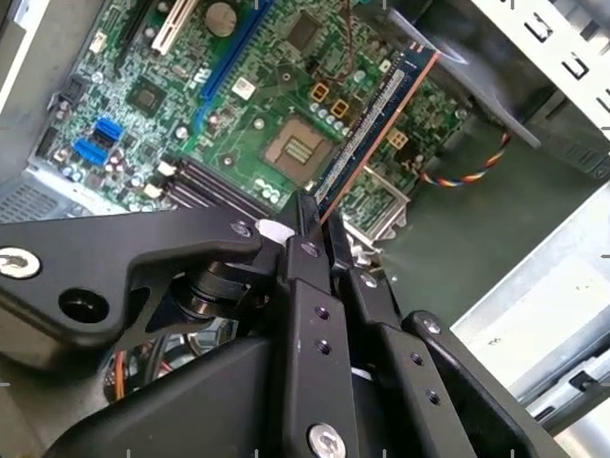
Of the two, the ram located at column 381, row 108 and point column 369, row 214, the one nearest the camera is the ram located at column 381, row 108.
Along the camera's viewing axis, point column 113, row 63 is 310 millimeters out.
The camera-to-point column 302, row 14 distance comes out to 307 millimeters.
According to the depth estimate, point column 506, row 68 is 192 millimeters from the camera.
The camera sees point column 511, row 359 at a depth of 266 millimeters.
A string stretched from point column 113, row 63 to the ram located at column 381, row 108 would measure 242 millimeters.
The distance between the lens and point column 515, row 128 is 202 millimeters.
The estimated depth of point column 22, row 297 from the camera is 61 millimeters.
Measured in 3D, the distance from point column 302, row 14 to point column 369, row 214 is 156 millimeters.
